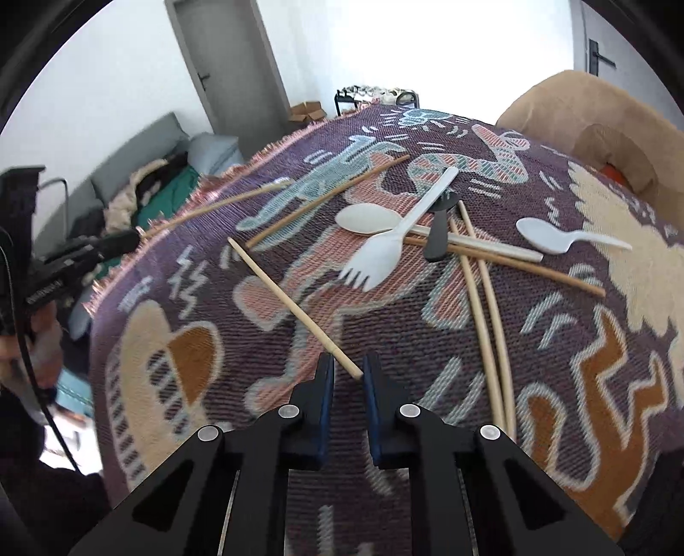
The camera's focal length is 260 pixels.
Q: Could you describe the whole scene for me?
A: A table covered with a dark purple patterned cloth holds a scattering of wooden sticks, pale spoons, a white fork and a small dark grey utensil. Black gripper jaws reach in from the bottom, and another black device with a cable is at the left edge near a hand. Behind the table are a grey sofa with fabric on it, a tan rounded chair, grey doors and white walls.
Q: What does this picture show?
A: It shows a black gripper over a table with a patterned purple cloth, where wooden sticks and light-coloured cutlery are spread out.
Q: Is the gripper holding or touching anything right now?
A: The end of a thin wooden stick is between the tips of its jaws, though it isn't clear whether they are gripping it.
Q: How far does pixel 438,205 lie from the point of view of this shot in meters? Use a full sentence.
A: From the lens, pixel 438,205 is about 0.195 m away.
